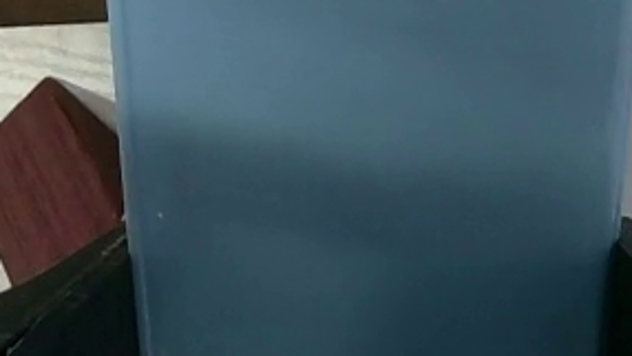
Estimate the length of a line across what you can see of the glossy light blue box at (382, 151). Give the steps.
Actual size ≈ 6.7 cm
Endpoints: (125, 146), (624, 157)
Size in the image = √((624 - 125)² + (157 - 146)²) = 499 px
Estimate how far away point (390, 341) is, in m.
0.123
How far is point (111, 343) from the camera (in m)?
0.115
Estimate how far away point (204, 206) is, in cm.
11.6
